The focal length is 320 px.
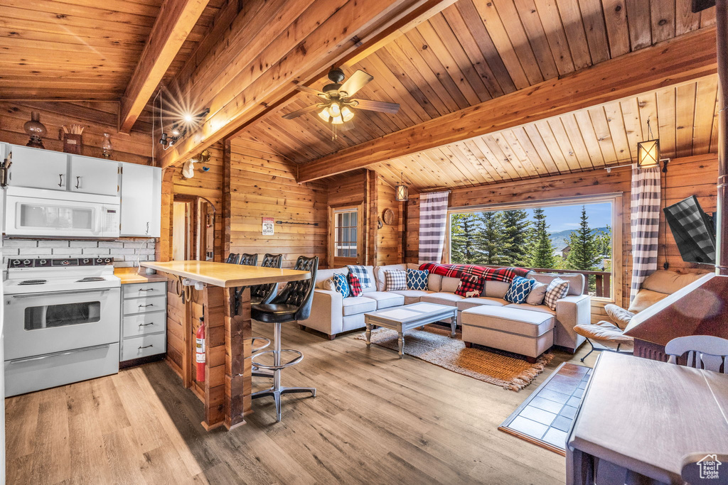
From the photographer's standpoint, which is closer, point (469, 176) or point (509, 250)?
point (469, 176)

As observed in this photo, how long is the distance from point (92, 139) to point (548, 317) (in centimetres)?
539

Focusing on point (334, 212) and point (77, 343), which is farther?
point (334, 212)

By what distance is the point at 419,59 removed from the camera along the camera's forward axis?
11.2ft

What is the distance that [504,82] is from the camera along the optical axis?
3.38m

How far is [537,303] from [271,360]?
3414mm

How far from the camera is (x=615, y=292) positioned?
437 cm

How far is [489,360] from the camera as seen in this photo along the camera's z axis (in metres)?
3.40

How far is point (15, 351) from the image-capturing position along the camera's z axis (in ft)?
8.14

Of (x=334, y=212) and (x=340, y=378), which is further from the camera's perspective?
(x=334, y=212)

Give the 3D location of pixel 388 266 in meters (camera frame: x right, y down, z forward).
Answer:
(0.45, 0.44, 5.88)

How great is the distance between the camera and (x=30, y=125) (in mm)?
3064

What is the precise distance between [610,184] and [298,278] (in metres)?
4.52

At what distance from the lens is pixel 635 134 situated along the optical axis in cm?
370

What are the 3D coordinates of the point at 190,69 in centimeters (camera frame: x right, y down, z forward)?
(-182, -182, 339)

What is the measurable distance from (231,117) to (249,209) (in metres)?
3.35

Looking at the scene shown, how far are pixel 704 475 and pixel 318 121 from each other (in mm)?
5362

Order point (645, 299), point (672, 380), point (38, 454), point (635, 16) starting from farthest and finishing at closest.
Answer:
point (645, 299) > point (635, 16) > point (38, 454) > point (672, 380)

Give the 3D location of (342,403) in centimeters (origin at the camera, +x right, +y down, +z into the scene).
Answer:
(-16, 122, 244)

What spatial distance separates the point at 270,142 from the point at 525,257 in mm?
6205

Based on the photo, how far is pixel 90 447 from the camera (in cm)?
192

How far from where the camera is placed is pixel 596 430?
2.29 ft

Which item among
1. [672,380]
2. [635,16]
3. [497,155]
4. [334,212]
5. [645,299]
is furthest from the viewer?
[334,212]
